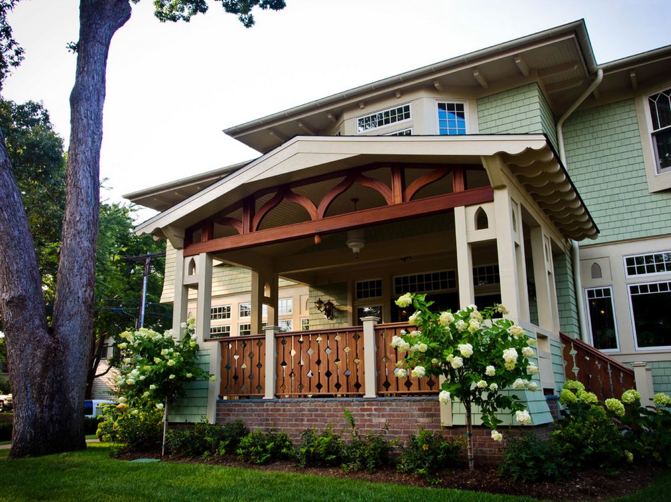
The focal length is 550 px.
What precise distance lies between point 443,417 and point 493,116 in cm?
650

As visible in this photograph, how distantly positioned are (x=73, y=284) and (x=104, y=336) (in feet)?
78.5

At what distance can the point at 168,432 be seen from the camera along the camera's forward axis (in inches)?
322

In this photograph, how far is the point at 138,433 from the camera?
338 inches

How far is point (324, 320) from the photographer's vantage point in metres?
12.7

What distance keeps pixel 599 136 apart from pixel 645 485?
23.3 feet

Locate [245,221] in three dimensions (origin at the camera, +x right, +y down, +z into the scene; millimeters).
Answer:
(-1454, -477, 8969)

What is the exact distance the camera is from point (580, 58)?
9859 mm

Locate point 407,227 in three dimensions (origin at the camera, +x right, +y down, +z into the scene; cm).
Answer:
(146, -48, 1120)

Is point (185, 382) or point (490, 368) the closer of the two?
point (490, 368)

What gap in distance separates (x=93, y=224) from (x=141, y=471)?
468 cm

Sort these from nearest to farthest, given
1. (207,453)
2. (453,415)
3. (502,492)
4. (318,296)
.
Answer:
1. (502,492)
2. (453,415)
3. (207,453)
4. (318,296)

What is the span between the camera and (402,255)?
1044 cm

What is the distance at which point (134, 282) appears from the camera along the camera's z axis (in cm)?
3372

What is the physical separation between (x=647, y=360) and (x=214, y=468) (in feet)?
24.3

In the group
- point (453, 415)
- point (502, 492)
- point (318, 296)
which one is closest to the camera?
point (502, 492)

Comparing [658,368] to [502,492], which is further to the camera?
[658,368]

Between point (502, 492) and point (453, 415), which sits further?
point (453, 415)

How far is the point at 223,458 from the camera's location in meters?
7.54

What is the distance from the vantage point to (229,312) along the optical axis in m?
14.8

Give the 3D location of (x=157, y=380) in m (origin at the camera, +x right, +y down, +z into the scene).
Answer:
(-2.56, 1.86, 7.98)

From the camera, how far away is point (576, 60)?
32.7 feet

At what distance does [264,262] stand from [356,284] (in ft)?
7.27
